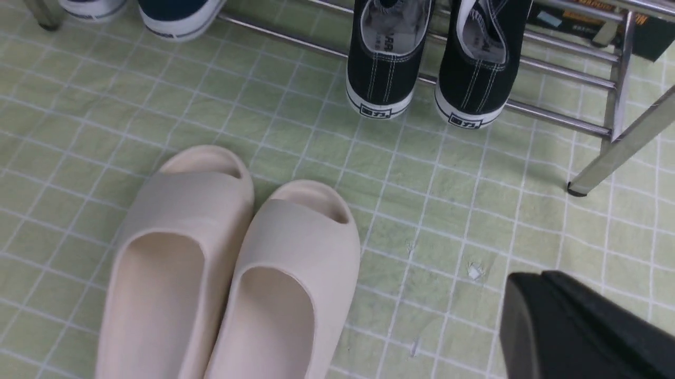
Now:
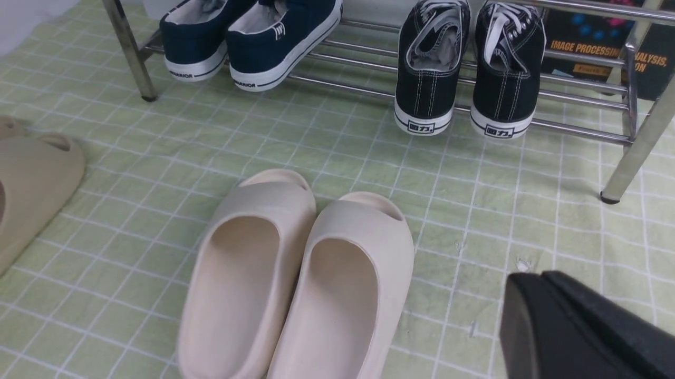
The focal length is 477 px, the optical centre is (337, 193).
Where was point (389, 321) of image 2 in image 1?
[326, 350]
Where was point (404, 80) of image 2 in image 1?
[357, 55]
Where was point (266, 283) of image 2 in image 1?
[192, 304]
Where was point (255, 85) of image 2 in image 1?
[173, 36]
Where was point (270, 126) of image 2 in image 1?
[201, 76]
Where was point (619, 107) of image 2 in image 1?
[605, 85]
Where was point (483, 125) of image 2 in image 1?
[447, 113]
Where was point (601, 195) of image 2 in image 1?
[569, 185]
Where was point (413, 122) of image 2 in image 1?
[366, 107]
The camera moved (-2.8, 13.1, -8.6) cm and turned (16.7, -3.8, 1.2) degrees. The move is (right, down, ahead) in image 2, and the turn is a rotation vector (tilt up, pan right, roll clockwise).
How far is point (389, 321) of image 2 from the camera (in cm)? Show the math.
In image 1: (326, 350)
Lens distortion: small
Corrected for the turn = (326, 350) rotated by (-16.7, 3.8, -1.2) degrees = (364, 526)
Shift in y = 526 - 321 = 205 px
Pixels from centre = 526 - 193 = 333 px
Depth = (focal length × move down - pixels from centre × move ahead) / shift = (477 × 13.1 - 333 × (-8.6)) / 205 = (6248.7 - (-2863.8)) / 205 = 9112.5 / 205 = 44.5 cm
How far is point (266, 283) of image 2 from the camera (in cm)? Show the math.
In image 1: (192, 304)
Lens distortion: small
Corrected for the turn = (192, 304) rotated by (-16.7, 3.8, -1.2) degrees = (215, 465)
Shift in y = 465 - 283 = 182 px
Pixels from centre = 465 - 193 = 272 px
Depth = (focal length × move down - pixels from centre × move ahead) / shift = (477 × 13.1 - 272 × (-8.6)) / 182 = (6248.7 - (-2339.2)) / 182 = 8587.9 / 182 = 47.2 cm
